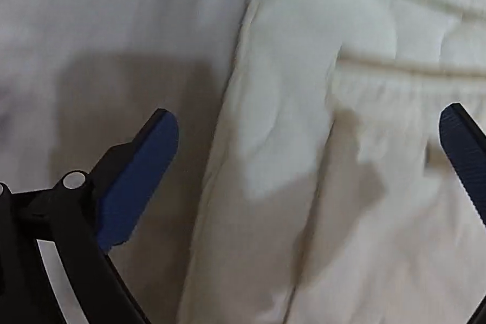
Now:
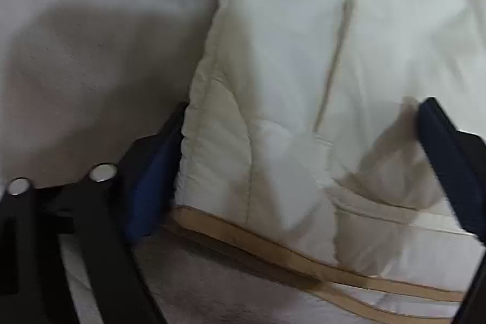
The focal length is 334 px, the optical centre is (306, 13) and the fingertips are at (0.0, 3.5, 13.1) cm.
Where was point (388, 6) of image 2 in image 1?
[349, 225]
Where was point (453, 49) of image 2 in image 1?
[418, 243]
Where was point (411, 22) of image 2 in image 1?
[375, 233]
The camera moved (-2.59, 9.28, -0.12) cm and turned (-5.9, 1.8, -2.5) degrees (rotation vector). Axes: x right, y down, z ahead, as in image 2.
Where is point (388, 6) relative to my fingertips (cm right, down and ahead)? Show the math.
Match in image 1: (349, 225)
Lens distortion: too large to triangulate
Estimated depth ≈ 15.2 cm
Right of the camera = (x - centre x) · depth / focal length = (388 - 306) · 15.2 / 334 = 3.7 cm
Down from the camera = (y - centre y) · depth / focal length = (6 - 13) · 15.2 / 334 = -0.3 cm
Offset = (right, down, depth) - fingertips = (3.7, -0.3, 15.2) - (0.0, 3.5, 13.1) = (3.7, -3.8, 2.1) cm
Would closing now pinch that exact spot? no
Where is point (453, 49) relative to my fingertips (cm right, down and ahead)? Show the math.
Match in image 1: (418, 243)
Lens distortion: too large to triangulate
Estimated depth ≈ 15.6 cm
Right of the camera ≈ 7.4 cm
Down from the camera ≈ 1.8 cm
Offset = (right, down, depth) - fingertips = (7.4, 1.8, 15.6) - (0.0, 3.5, 13.1) = (7.4, -1.7, 2.5) cm
Would closing now pinch that exact spot? no
